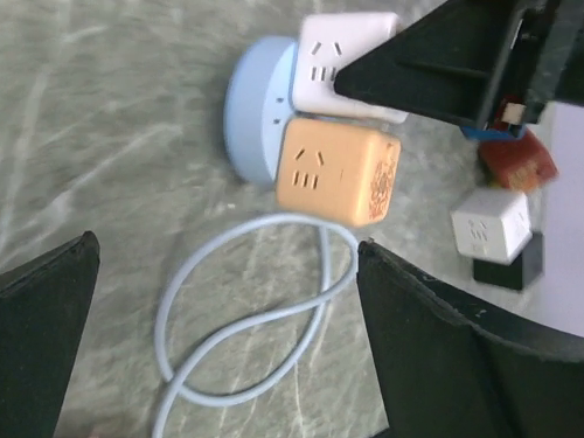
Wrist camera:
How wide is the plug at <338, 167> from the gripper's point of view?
6.8cm
